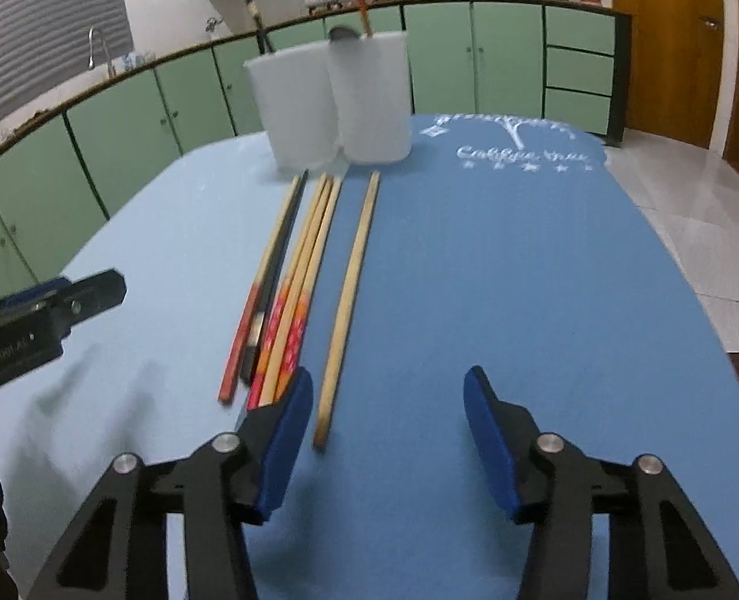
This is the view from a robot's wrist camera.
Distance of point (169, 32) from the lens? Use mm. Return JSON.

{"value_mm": 1555}

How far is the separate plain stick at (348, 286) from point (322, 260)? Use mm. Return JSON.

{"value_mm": 38}

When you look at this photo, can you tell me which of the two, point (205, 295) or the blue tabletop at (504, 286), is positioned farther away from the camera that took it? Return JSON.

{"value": "point (205, 295)"}

